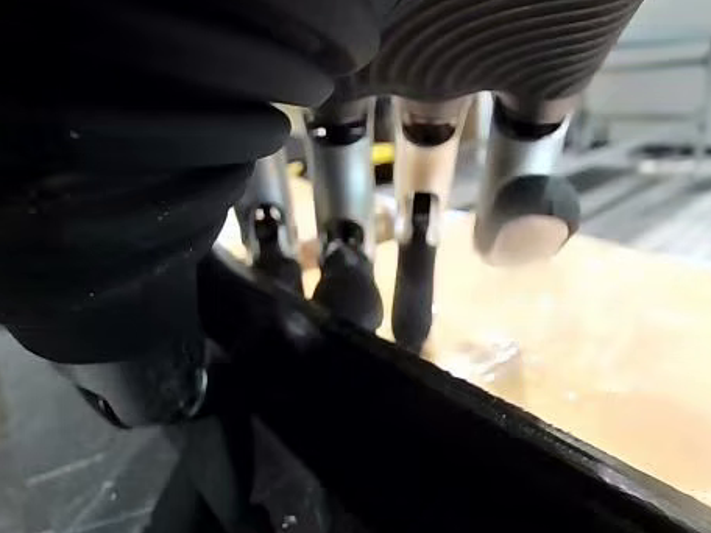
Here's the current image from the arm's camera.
real distance the spot at pixel (170, 228) to the spot at pixel (64, 349) (centimeters): 2.7
closer one (the spot at pixel (31, 323), the spot at pixel (265, 253)): spot at pixel (31, 323)
the spot at pixel (534, 212) camera depth (centimeters): 10.2
